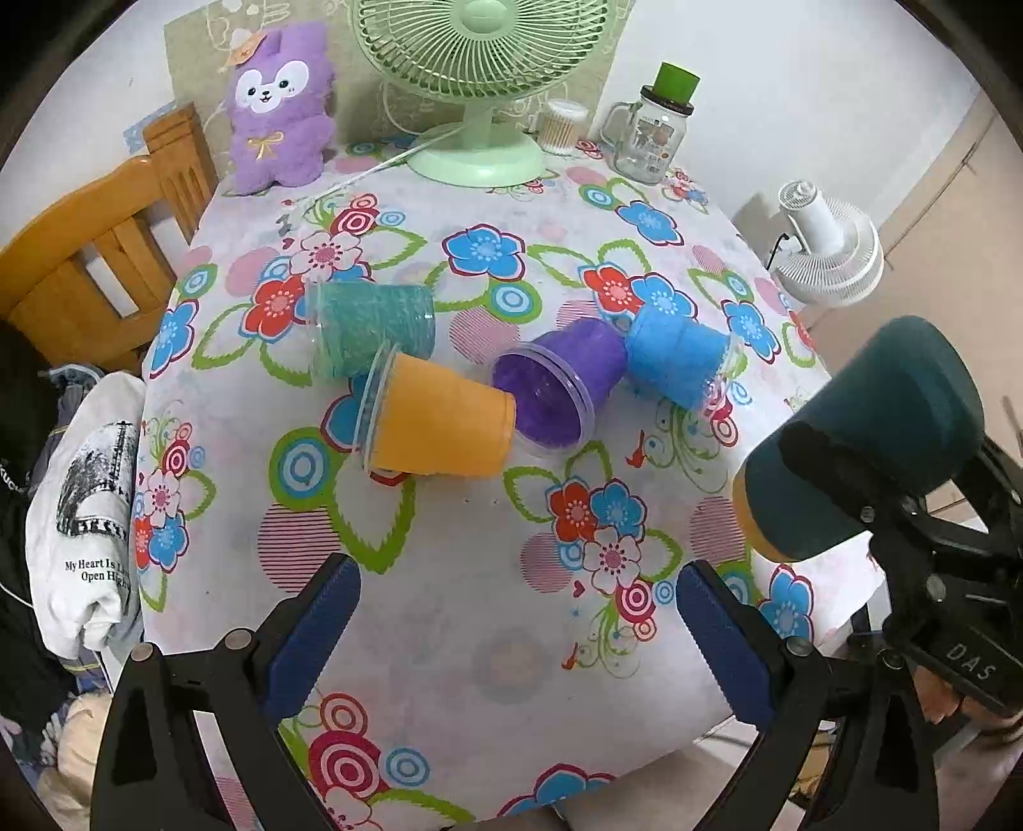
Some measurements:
required jaw opening for the orange cup at [428, 419] (inches): 3.2
the purple cup at [584, 376] camera depth (inches): 8.3
camera-to-blue cup at [676, 353] distance (inches): 9.9
camera-to-orange cup at [428, 419] distance (inches): 7.6
